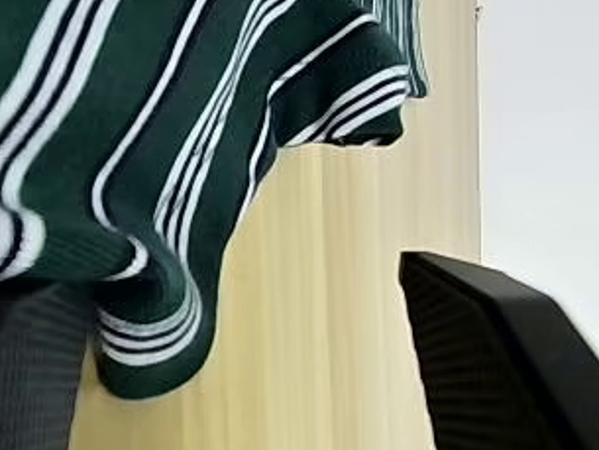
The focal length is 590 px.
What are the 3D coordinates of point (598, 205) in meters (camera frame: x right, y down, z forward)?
(0.335, -0.023, 0.703)

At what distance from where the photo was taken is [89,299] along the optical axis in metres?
0.091

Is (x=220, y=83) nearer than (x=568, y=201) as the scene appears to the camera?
Yes

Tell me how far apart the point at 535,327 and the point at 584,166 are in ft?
2.307

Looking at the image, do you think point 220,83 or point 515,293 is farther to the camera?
point 220,83

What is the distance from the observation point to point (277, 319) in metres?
0.182

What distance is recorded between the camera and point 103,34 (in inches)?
3.48

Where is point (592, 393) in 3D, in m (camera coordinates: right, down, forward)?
(0.029, 0.017, 0.062)

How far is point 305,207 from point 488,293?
126 millimetres

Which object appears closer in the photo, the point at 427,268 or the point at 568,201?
the point at 427,268

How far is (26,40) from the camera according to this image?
0.075 meters

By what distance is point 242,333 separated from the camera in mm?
160

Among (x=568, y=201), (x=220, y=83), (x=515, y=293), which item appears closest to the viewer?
(x=515, y=293)

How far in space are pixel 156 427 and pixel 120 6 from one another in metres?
0.084

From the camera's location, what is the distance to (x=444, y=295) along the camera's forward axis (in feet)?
0.277

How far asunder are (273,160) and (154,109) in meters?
0.069

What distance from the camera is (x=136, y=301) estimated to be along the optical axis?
97 millimetres

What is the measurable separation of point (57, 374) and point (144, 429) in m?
0.047

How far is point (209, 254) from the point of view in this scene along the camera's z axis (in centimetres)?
12.8

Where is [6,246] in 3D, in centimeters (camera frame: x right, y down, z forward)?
(-3.5, 0.3, 6.9)

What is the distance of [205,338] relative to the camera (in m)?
0.129

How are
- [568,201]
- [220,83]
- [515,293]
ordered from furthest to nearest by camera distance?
[568,201] → [220,83] → [515,293]

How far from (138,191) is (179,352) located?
0.035 metres
